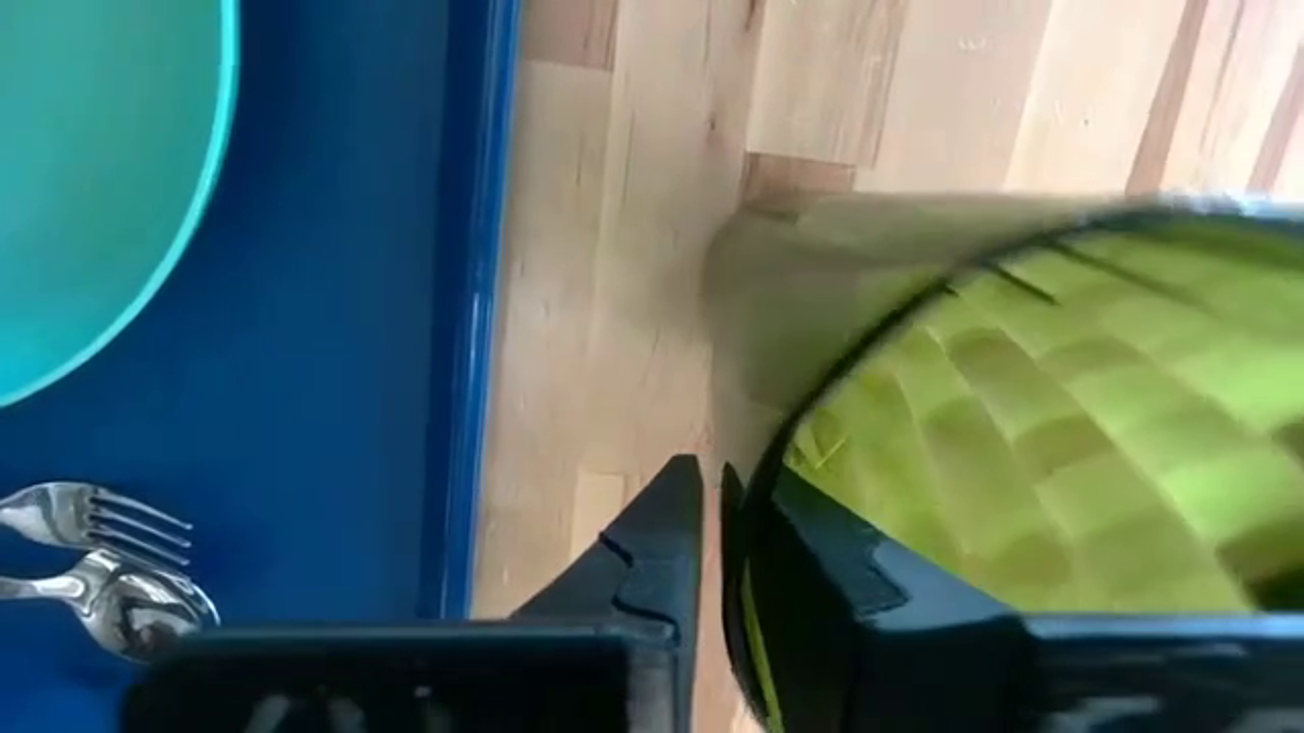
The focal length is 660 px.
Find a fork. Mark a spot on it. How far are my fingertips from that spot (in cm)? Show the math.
Where the fingertips would meet: at (726, 482), depth ≈ 10.9 cm
Fork: at (66, 512), depth ≈ 22.9 cm
Ahead = object depth − fingertip depth = 22.9 − 10.9 = 12.0 cm
Right of the fingertips ≈ -22.0 cm
Down from the fingertips ≈ 3.1 cm
Distance = √(ahead² + right² + down²) = √(12.0² + (-22.0)² + 3.1²) = 25.3 cm
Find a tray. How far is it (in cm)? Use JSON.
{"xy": [274, 410], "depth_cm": 22.8}
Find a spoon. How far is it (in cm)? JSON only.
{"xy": [143, 607], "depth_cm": 23.6}
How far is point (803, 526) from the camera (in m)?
0.078
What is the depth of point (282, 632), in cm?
3.5
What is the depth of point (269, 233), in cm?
21.0
